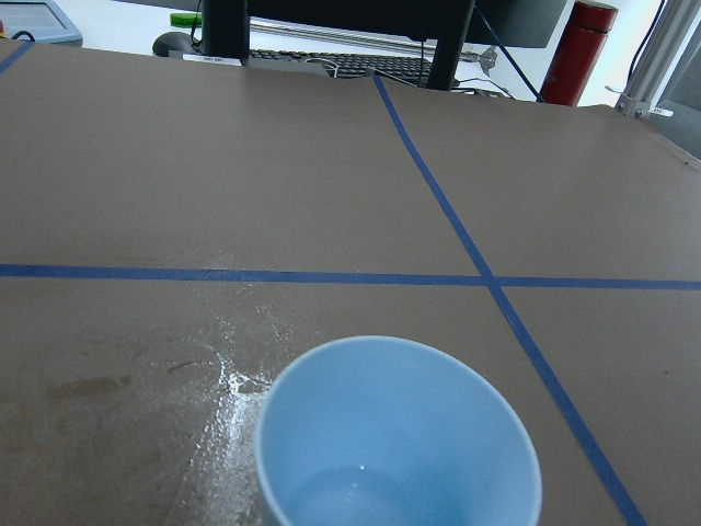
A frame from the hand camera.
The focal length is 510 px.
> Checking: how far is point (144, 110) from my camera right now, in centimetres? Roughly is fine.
47 centimetres
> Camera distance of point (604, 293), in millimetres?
364 millimetres
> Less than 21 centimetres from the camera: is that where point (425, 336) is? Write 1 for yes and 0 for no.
0
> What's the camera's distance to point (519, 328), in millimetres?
317 millimetres
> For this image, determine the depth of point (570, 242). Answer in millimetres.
413 millimetres
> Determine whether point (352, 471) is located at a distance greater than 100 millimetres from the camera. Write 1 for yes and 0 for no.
1
